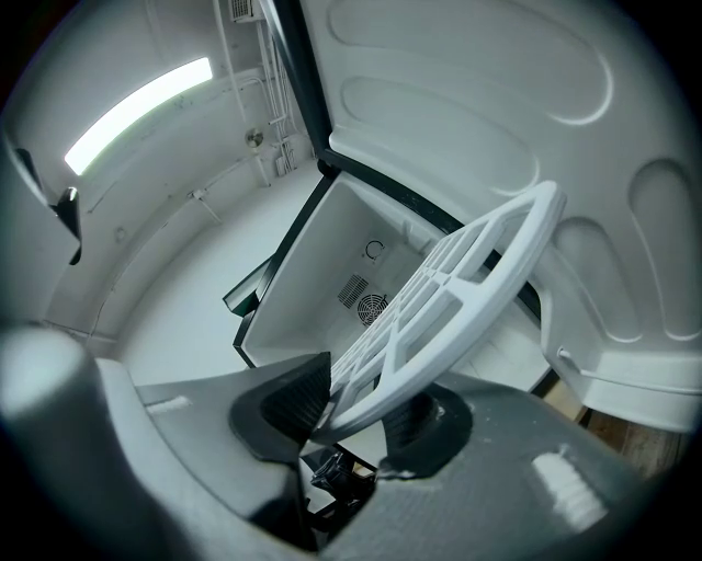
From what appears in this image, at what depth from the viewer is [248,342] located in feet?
0.944

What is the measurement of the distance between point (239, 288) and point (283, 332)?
0.158m

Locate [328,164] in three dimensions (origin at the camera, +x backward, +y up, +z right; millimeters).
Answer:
(-198, 149, -30)

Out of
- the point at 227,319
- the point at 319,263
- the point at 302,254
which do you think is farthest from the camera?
the point at 227,319

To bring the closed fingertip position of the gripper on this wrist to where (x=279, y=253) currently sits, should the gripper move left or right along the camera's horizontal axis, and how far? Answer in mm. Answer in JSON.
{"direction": "left", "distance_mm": 103}

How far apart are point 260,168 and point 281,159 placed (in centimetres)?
33.3

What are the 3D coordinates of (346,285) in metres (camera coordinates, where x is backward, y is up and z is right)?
(-0.428, -0.026, -0.013)

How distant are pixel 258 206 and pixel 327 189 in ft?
6.323

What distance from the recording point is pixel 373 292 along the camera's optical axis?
40.4 cm

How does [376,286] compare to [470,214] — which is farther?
[376,286]

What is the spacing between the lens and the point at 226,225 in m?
1.581

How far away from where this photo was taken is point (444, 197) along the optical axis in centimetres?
10.5

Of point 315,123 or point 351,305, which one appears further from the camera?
point 351,305

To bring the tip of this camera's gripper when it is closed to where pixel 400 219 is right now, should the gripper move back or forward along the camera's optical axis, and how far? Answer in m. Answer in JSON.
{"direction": "forward", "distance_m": 0.097}

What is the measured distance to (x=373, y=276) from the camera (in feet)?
1.326

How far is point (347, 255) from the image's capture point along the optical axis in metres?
0.390

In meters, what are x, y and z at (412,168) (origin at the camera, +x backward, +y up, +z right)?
(-0.106, 0.079, 0.046)

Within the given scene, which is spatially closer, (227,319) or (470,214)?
(470,214)

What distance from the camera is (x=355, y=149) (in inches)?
4.81

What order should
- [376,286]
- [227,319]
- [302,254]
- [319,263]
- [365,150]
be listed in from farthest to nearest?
[227,319]
[376,286]
[319,263]
[302,254]
[365,150]

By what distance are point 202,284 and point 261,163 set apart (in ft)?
4.741

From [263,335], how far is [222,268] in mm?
1546

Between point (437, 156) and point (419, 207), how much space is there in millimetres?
52

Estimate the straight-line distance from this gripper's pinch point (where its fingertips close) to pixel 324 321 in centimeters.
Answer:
36.4

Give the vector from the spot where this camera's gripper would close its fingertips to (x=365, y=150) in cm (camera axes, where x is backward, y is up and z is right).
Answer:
(-1.2, 15.7, 1.9)

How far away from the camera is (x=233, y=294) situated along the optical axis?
0.256 meters

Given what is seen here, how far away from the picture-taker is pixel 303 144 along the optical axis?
181.4cm
